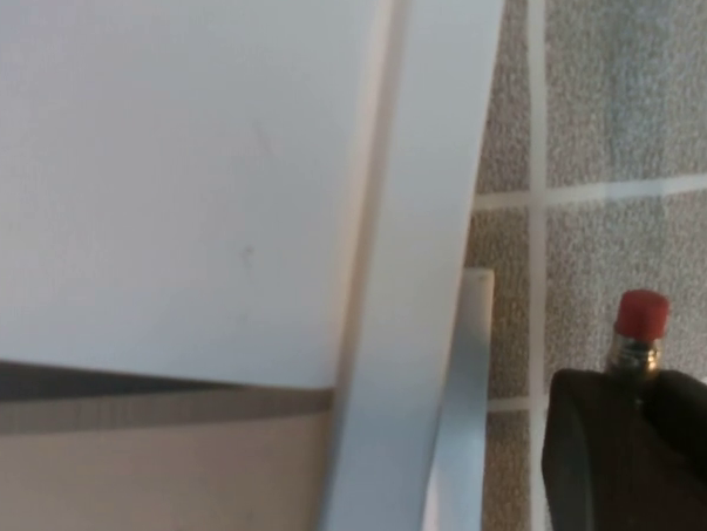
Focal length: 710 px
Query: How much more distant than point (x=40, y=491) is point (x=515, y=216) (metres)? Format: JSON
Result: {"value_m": 0.041}
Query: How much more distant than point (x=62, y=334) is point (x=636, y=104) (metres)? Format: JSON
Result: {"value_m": 0.042}
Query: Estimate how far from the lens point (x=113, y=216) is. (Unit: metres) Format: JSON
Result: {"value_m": 0.078}
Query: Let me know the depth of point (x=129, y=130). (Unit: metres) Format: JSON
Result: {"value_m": 0.076}
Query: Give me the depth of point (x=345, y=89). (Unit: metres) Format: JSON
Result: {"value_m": 0.078}
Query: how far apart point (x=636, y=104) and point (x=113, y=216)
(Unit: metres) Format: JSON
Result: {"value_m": 0.083}
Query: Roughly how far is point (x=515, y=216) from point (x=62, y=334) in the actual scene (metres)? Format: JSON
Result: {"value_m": 0.073}
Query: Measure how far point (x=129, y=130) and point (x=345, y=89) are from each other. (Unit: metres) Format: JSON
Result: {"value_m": 0.023}
